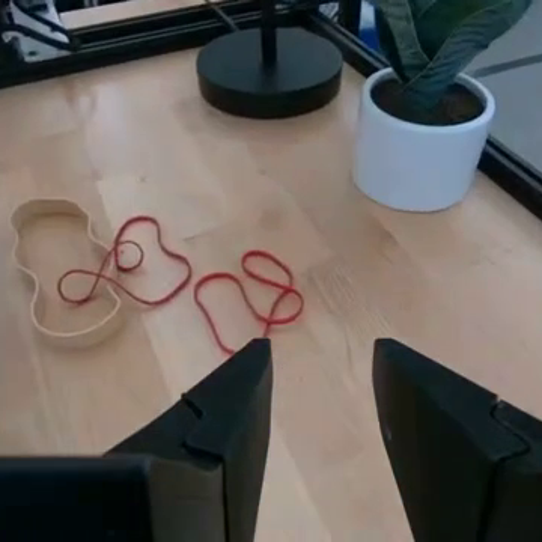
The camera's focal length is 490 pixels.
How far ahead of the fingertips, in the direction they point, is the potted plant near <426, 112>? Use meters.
about 0.276 meters
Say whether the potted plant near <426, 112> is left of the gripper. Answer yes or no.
no
